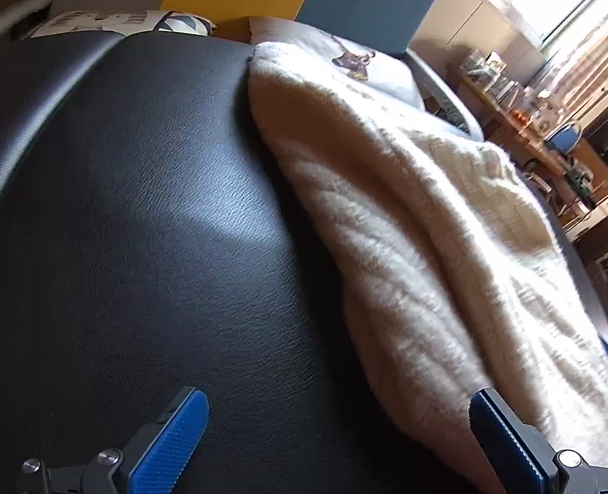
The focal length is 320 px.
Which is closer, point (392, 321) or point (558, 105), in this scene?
point (392, 321)

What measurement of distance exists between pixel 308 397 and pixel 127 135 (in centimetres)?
23.4

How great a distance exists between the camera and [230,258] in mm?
188

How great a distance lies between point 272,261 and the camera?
19.8cm

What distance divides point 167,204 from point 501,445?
0.704 ft

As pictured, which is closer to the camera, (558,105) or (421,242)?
(421,242)

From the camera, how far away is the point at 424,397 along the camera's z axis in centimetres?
12.5

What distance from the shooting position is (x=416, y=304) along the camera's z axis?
144 mm

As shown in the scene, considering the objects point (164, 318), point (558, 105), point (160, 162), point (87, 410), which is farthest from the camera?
point (558, 105)

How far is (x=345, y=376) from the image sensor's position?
0.169 metres

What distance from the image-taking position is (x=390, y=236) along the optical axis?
0.169 m

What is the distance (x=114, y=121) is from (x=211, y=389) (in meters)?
0.229

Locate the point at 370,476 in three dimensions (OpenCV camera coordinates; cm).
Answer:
(3.4, 12.4, 13.6)

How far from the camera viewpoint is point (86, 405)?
11.0 cm

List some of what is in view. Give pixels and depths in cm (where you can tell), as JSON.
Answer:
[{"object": "cream knitted sweater", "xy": [421, 243], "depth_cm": 17.2}, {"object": "curtained window", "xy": [597, 11]}, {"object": "cluttered desk", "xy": [545, 140]}]

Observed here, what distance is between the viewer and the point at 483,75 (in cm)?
106.8

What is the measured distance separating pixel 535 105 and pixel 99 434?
5.389ft

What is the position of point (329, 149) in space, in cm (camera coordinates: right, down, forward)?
(1.7, -6.9, 21.5)
